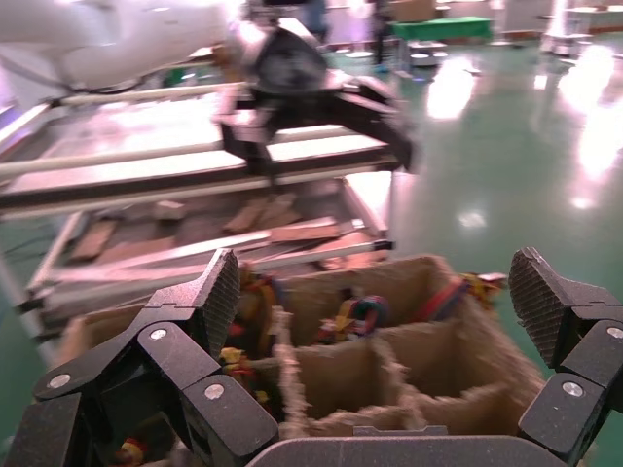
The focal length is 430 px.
Query: Not the pixel distance, the real one: how far is the surface at [72, 104] from the surface at [148, 116]? Tell me briefly.
Result: Best guess: 32 cm.
Query: How far from the camera would you say the surface at [46, 182] is? Tell me briefly.
Result: Approximately 109 cm.
Query: which one is more distant the surface at [384, 410] or the surface at [210, 116]
Answer in a sentence.
Result: The surface at [210, 116] sits farther back.
Query: Need depth of the surface at [178, 208] from the camera. Tell me briefly.
Result: 170 cm from the camera.
Query: Estimate the true distance between the surface at [395, 414] and the surface at [178, 208]. Tell me briefly.
Result: Around 149 cm.
Query: What distance is the surface at [148, 116] from the camera at? Tell me briefly.
Result: Approximately 149 cm.
